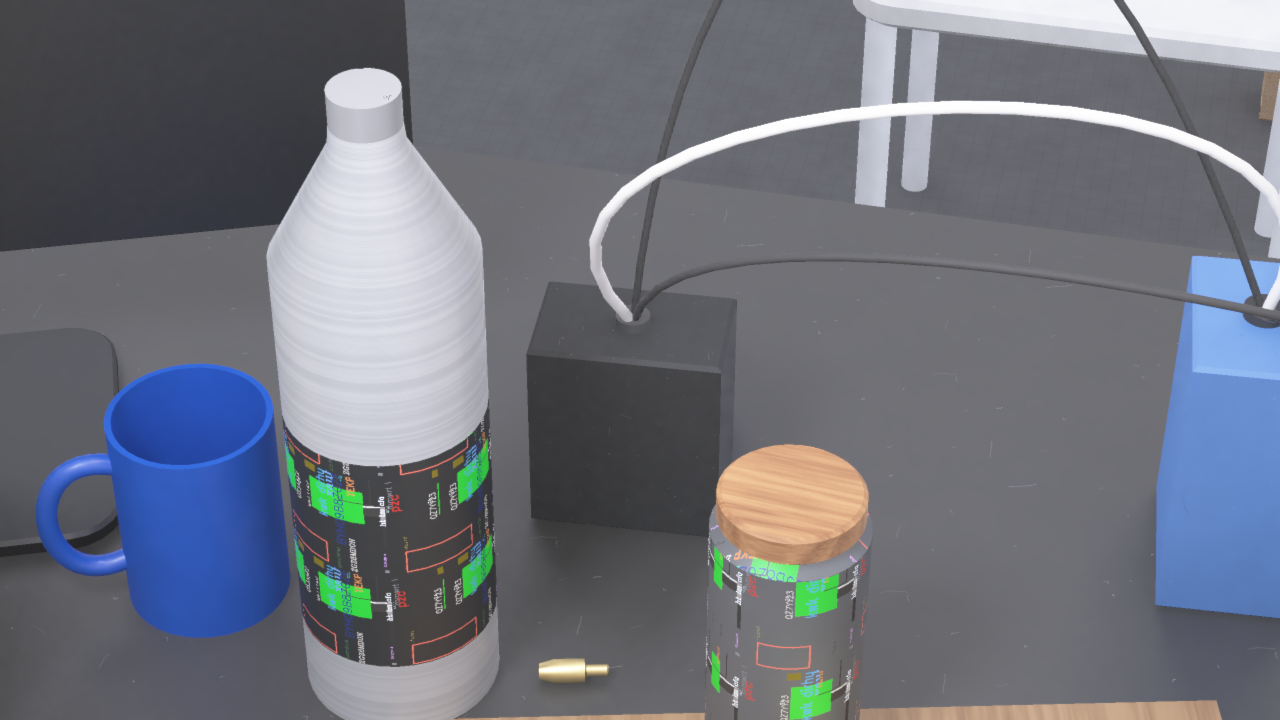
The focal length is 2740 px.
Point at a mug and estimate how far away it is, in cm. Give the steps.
Position in the image: (187, 516)
Edges: (145, 375), (172, 633)
Apparent size = √((172 - 145)² + (633 - 375)²) = 259 px
True size ≈ 12.1 cm
Distance from the camera = focal length × true size / apparent size = 2740 × 12.1 / 259 = 128.0 cm
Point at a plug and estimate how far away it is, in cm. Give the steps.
Position in the image: (570, 670)
Edges: (539, 670), (608, 670)
Apparent size = 608 - 539 = 69 px
True size ≈ 3.1 cm
Distance from the camera = focal length × true size / apparent size = 2740 × 3.1 / 69 = 123.1 cm
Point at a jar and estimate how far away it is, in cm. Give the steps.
Position in the image: (787, 587)
Edges: (708, 581), (868, 585)
Apparent size = √((868 - 708)² + (585 - 581)²) = 160 px
True size ≈ 6.7 cm
Distance from the camera = focal length × true size / apparent size = 2740 × 6.7 / 160 = 114.7 cm
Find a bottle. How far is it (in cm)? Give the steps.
Position in the image: (386, 420)
Edges: (281, 399), (487, 390)
Apparent size = √((487 - 281)² + (399 - 390)²) = 206 px
True size ≈ 8.6 cm
Distance from the camera = focal length × true size / apparent size = 2740 × 8.6 / 206 = 114.4 cm
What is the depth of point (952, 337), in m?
1.457
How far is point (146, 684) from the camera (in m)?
1.249
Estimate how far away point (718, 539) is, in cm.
113.3
